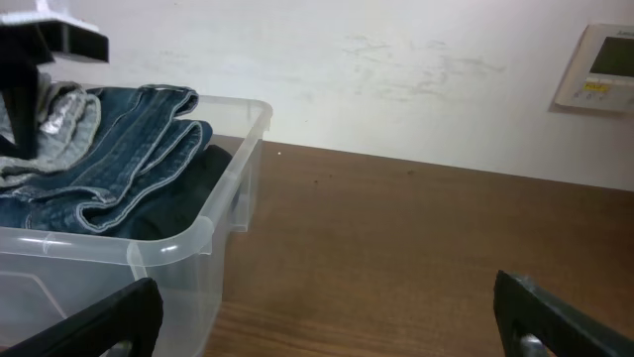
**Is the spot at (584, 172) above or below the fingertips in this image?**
above

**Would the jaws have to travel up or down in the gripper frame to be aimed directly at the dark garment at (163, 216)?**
down

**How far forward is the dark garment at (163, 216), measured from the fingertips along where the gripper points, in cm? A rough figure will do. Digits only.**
14

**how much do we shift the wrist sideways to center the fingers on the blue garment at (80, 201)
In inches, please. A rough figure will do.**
left 6

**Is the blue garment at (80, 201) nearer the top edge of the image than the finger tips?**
yes

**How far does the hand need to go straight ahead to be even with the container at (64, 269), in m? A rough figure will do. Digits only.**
0.07

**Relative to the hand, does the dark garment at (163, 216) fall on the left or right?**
left

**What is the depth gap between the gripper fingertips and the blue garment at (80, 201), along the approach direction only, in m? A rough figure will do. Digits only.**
0.11

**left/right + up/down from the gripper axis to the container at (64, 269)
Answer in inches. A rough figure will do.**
left 6, down 2

